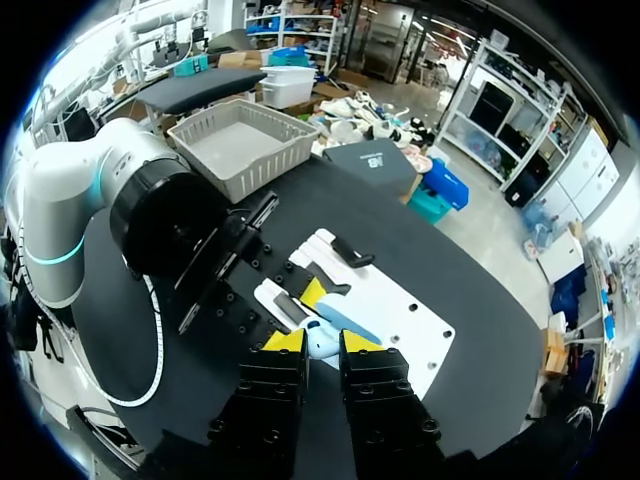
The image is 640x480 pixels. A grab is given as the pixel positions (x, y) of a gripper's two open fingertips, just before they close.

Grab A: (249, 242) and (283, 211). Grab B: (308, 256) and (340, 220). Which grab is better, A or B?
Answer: A

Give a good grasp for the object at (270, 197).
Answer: [[255, 217], [279, 233]]

